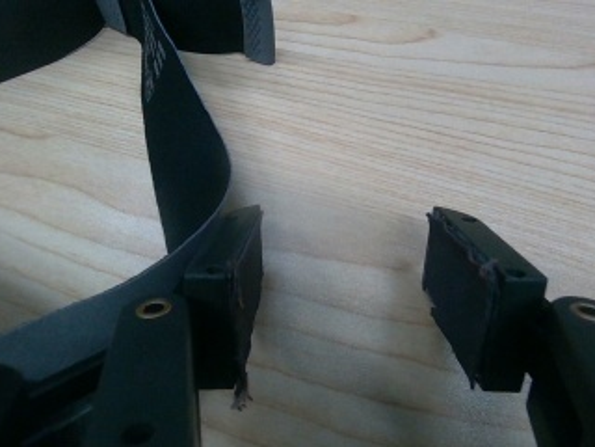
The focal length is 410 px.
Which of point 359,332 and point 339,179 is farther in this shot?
point 339,179

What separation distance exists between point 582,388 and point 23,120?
17.2 cm

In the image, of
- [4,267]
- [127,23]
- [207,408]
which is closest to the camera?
[207,408]

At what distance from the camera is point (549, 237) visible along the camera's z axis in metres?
0.116

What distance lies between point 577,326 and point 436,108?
0.100 m

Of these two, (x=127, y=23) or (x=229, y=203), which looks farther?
(x=127, y=23)

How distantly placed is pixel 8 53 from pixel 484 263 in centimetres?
17.3

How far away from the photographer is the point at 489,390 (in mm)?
71

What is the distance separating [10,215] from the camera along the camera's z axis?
4.84 inches

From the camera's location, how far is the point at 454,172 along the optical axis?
0.421ft

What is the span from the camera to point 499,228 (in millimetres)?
118

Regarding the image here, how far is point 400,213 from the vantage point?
12.1 cm

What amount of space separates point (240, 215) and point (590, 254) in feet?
0.327

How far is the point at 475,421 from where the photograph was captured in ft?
0.303

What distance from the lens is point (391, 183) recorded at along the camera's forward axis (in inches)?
4.98

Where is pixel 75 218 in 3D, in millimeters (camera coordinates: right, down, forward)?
(-67, -1, 122)

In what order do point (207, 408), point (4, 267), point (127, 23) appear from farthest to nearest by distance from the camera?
point (127, 23), point (4, 267), point (207, 408)

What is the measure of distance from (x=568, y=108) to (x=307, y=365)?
12.9cm

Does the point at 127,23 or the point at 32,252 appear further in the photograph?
the point at 127,23

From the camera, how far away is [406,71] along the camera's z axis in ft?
0.501

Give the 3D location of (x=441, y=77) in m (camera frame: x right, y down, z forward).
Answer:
(0.054, -0.055, 0.151)

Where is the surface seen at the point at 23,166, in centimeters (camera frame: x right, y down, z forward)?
(-9.0, -1.9, 13.3)
